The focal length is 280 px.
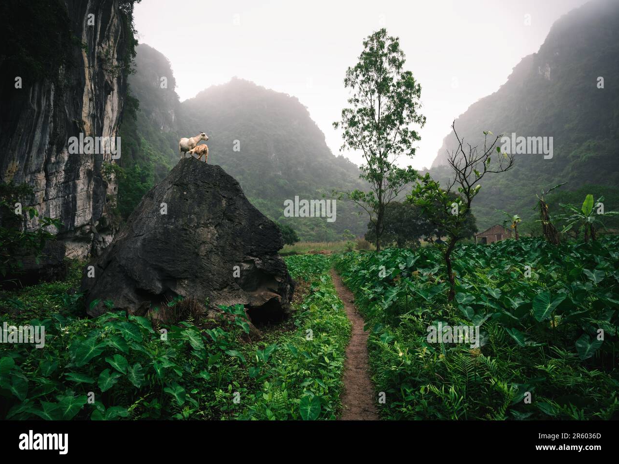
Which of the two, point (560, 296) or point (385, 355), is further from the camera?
point (385, 355)

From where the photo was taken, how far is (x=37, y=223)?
13.7 metres

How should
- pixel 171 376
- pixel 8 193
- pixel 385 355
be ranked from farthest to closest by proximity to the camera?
pixel 8 193, pixel 385 355, pixel 171 376

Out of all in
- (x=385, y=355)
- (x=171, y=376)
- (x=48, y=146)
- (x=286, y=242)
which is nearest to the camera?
(x=171, y=376)

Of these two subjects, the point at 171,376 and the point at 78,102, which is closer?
the point at 171,376

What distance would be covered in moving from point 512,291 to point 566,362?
1.45 meters

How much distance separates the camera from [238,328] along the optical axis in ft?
16.8

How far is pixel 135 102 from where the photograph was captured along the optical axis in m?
34.3

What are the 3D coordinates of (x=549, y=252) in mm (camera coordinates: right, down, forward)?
(6343, 551, 7475)

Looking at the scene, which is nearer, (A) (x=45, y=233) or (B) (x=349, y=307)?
(A) (x=45, y=233)

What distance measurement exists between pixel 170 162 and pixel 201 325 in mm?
78357

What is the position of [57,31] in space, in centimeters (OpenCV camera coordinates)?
(-1109, -885, 1251)

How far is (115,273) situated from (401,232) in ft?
102

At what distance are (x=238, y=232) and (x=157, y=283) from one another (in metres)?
2.06

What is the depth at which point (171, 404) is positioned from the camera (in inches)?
118

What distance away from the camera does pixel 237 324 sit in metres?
4.74

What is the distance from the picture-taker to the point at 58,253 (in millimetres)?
11992

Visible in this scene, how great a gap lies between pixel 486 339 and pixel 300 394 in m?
2.48

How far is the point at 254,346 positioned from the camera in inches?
195

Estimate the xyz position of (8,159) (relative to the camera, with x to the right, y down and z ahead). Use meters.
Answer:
(-13.13, -3.17, 12.36)

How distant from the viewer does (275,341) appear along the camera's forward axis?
5431mm

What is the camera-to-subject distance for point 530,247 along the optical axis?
9.95 m

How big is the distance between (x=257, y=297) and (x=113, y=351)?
11.3 feet
